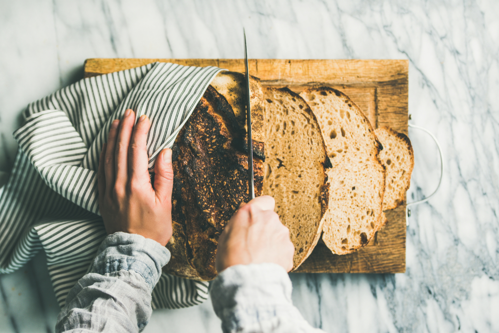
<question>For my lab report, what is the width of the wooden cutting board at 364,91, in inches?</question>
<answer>13.8 in</answer>
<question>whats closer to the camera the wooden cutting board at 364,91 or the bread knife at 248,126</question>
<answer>the bread knife</answer>
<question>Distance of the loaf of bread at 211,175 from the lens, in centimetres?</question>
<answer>44.8 cm</answer>
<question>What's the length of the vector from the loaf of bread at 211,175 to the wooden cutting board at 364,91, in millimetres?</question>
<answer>283 mm</answer>
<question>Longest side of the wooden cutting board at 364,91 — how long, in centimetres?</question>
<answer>53.0 cm</answer>
